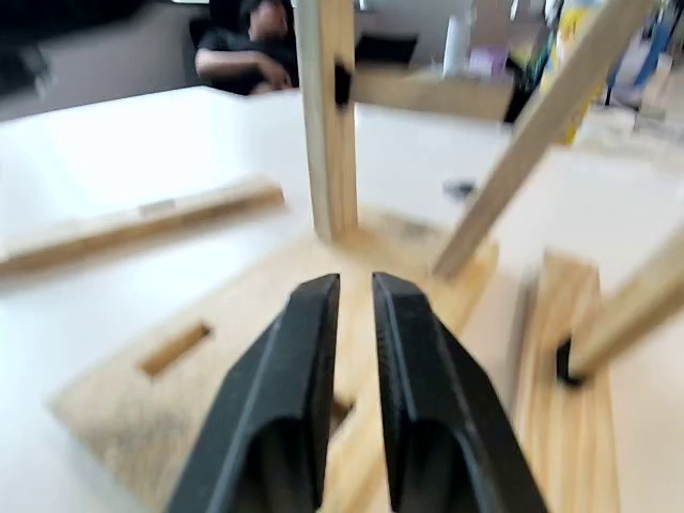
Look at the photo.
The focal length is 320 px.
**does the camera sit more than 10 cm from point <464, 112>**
Yes

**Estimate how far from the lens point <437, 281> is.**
21.4 cm

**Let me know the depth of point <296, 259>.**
23.7 cm

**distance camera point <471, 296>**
21.2 cm

